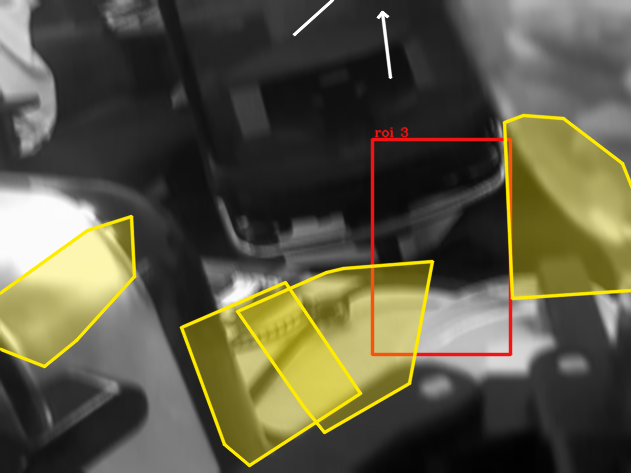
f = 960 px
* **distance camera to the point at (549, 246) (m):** 2.55
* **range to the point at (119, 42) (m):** 3.23
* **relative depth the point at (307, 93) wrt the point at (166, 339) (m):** 1.58
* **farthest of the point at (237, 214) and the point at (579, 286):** point at (237, 214)
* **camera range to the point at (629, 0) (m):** 0.09
